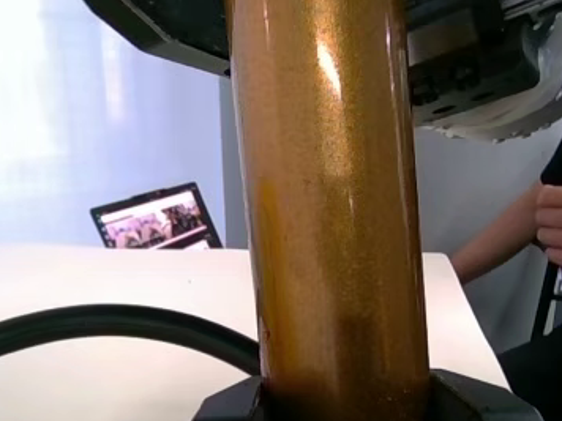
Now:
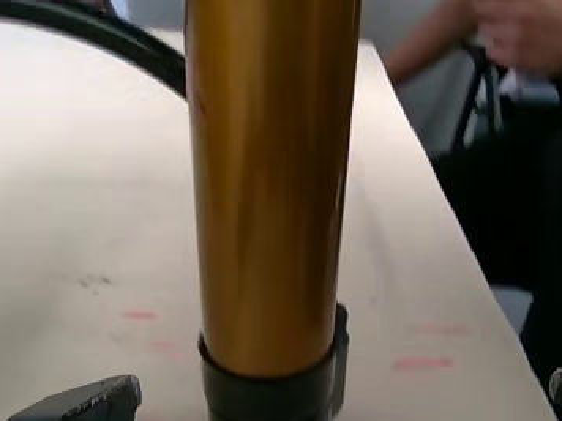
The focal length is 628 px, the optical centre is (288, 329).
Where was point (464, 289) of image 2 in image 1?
out of view
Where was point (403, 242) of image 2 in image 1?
out of view
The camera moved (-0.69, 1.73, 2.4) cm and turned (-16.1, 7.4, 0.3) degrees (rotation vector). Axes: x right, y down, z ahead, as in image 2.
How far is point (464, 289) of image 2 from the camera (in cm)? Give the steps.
Match in image 1: out of view, so can't triangulate
Depth by eye ≈ 24.6 cm
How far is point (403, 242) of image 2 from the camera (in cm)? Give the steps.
Match in image 1: out of view, so can't triangulate
Depth by eye ≈ 27.5 cm
